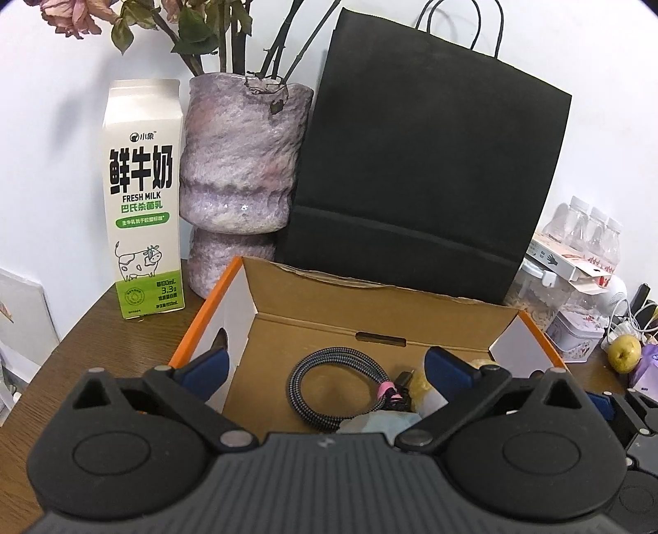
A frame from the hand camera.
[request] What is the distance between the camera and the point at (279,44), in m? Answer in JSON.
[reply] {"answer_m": 0.193}
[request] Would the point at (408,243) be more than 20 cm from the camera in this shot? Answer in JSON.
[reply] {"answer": true}
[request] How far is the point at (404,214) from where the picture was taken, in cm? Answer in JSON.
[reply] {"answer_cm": 27.7}
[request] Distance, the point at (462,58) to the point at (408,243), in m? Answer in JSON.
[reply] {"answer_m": 0.190}
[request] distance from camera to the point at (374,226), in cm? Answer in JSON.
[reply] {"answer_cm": 28.2}
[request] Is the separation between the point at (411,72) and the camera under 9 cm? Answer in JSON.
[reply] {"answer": false}
